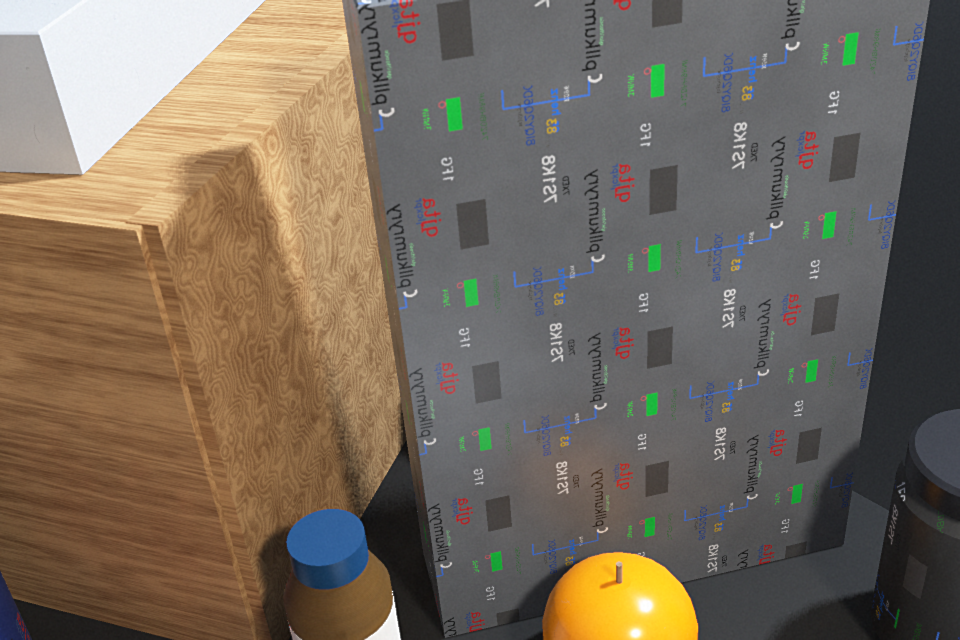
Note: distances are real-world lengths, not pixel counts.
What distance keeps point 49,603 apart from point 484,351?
268mm

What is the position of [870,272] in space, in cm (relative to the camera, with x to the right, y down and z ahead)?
(15.5, -1.9, 44.2)

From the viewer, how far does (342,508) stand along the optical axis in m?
0.549

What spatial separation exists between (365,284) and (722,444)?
0.608ft

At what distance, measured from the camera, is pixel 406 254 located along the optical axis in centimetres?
39.0

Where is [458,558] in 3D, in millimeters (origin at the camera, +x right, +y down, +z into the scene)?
(-9, 102, 478)

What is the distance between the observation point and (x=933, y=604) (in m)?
0.442

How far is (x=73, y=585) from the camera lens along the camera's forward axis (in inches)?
20.41

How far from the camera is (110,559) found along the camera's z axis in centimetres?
49.5

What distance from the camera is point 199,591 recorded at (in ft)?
1.594

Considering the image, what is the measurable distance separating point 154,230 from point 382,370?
21.4 cm

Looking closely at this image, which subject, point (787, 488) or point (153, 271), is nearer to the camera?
point (153, 271)

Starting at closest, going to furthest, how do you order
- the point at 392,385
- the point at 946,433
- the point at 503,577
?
the point at 946,433 → the point at 503,577 → the point at 392,385

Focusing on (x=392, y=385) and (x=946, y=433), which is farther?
(x=392, y=385)

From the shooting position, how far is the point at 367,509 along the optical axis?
0.577m

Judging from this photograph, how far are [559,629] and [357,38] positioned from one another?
243 millimetres

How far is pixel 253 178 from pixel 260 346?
0.069 metres

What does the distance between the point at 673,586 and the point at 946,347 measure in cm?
158.2

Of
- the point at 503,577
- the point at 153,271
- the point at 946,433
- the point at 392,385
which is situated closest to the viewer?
the point at 153,271

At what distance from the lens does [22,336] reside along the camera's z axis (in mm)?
426

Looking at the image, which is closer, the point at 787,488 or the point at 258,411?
the point at 258,411

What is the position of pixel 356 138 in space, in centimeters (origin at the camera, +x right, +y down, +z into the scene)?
(-5.6, -8.3, 51.0)

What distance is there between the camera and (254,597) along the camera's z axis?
48.1 cm
